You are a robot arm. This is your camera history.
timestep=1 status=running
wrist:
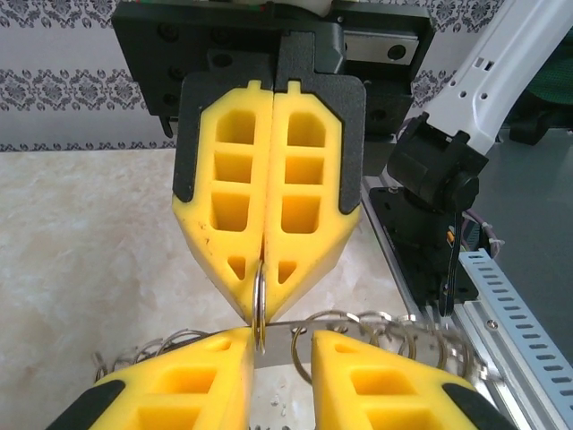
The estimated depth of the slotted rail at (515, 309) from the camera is 37.0 centimeters.
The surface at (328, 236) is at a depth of 9.4 centimeters.
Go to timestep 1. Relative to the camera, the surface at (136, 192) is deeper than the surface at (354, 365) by 43.5 centimeters.
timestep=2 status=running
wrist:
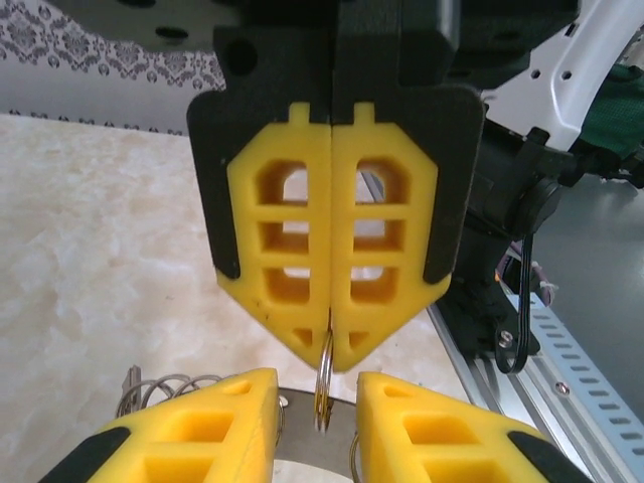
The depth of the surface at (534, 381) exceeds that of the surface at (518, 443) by 23.8 centimeters.
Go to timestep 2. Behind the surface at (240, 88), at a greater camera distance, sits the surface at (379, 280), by 2.3 centimeters.
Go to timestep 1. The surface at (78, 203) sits 48.3 centimeters from the camera.
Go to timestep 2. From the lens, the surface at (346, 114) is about 6.9 centimeters away.
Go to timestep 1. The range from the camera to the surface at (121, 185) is 51.7 centimeters.
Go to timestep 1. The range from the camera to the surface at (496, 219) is 48.3 centimeters.
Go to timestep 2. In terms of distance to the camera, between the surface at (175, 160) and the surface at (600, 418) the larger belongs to the surface at (175, 160).
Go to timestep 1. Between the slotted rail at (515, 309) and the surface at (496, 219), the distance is 15.5 centimeters.
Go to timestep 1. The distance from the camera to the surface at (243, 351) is 7.7 centimeters.
